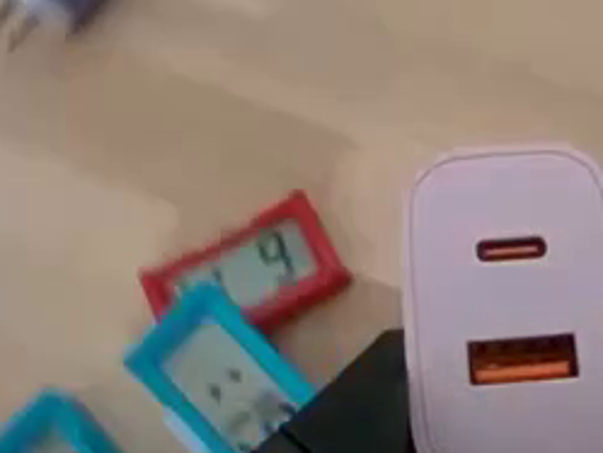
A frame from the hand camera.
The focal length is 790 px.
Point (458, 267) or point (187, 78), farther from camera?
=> point (187, 78)
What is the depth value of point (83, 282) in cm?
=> 29.7
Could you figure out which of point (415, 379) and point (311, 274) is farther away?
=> point (311, 274)
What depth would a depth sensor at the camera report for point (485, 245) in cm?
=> 9.4
